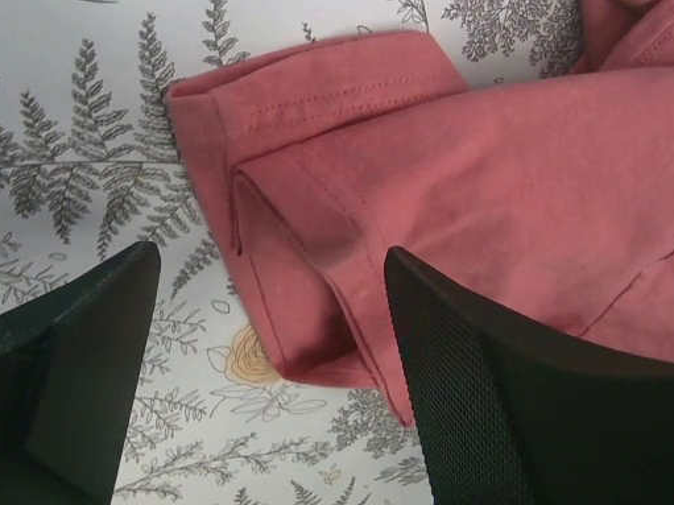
The shirt at column 309, row 255 is how far from the camera? Measure in cm. Round it. About 16 cm.
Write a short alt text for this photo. A crumpled red garment lies on a white surface printed with ferns and flowers, between two dark gripper fingers.
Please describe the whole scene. A piece of reddish-pink fabric with stitched edges lies folded and bunched on a white surface decorated with drawings of ferns, leaves and a yellowish flower. Two dark, textured gripper fingers reach in from the lower left and lower right, and the right one overlaps the fabric in the view.
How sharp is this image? Slightly soft, but clear enough
